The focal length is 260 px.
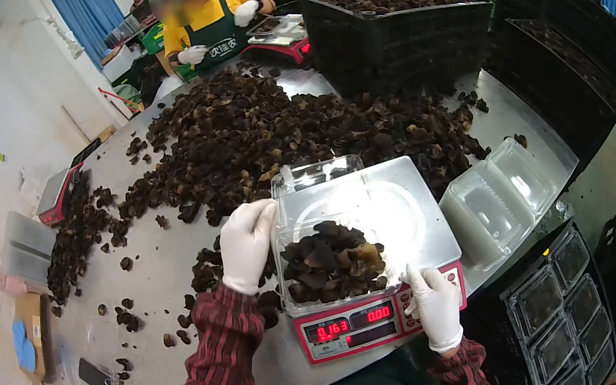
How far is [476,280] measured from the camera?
1.383 feet

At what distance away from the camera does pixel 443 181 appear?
512 mm

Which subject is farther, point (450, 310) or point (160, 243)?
point (160, 243)

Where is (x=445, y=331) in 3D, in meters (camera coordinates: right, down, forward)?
(0.172, 0.170, 0.248)

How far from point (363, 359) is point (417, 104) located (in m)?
0.63

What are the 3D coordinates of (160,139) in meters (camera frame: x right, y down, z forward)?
(-0.552, -0.205, 0.830)

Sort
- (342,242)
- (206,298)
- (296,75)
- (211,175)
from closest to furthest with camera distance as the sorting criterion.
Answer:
(206,298)
(342,242)
(211,175)
(296,75)

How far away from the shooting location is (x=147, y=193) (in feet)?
2.34

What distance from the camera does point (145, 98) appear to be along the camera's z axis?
107.28 inches

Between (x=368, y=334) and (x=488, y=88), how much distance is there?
85.4cm

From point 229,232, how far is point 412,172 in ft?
1.12

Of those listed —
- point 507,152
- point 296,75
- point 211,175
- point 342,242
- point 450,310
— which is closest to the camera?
point 450,310

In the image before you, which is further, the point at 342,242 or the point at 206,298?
the point at 342,242

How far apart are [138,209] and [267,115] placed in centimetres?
50.4

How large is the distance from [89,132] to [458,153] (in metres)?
3.05

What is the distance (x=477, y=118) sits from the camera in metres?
0.62

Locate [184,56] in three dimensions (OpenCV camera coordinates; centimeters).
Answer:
(-56.4, -64.0, 96.3)

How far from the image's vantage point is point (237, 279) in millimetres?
296

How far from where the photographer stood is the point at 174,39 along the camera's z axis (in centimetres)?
97.1

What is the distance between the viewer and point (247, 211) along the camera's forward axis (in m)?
0.33

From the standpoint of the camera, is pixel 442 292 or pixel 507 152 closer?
pixel 442 292

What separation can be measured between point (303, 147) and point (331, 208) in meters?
0.25

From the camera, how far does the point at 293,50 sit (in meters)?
0.85
